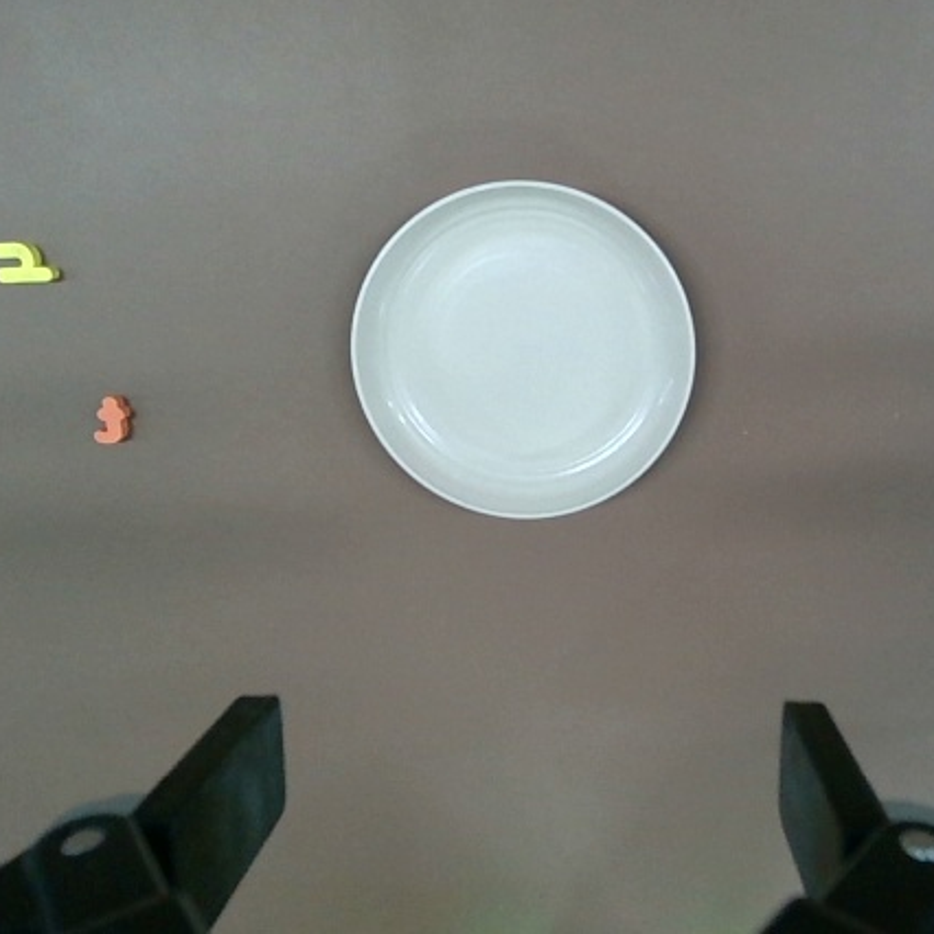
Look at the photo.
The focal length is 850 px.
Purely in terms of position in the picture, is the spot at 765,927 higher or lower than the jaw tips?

lower

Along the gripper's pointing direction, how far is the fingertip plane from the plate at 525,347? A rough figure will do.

approx. 35 cm

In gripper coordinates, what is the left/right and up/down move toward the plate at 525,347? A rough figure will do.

3 cm to the left, 6 cm up

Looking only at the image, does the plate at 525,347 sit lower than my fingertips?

no

